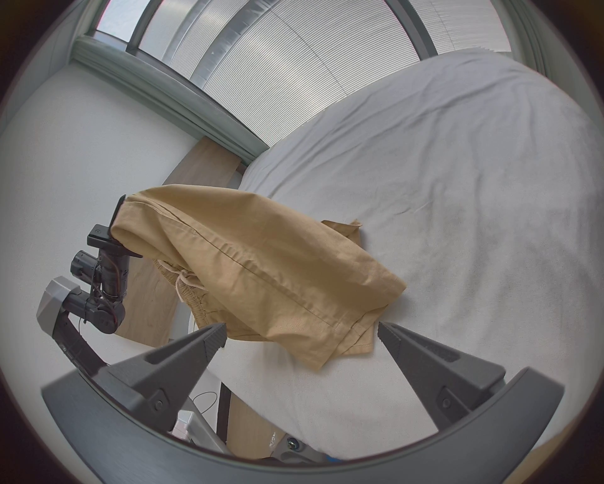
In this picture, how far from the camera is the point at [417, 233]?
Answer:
24.3 cm.
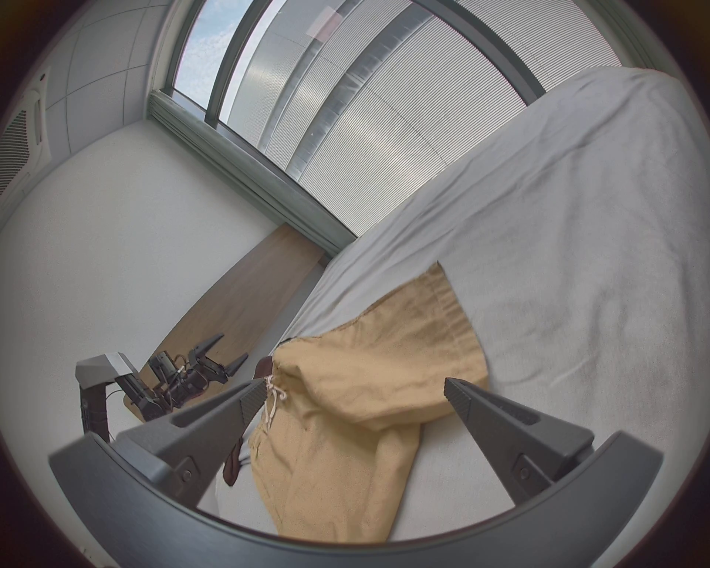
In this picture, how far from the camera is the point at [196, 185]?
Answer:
110.1 cm.
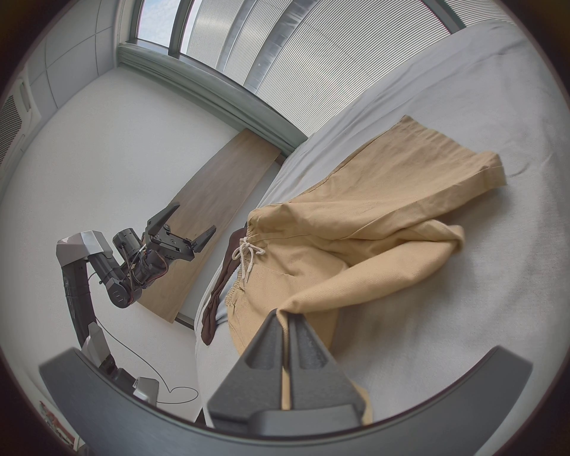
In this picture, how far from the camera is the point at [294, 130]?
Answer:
110.7 cm.
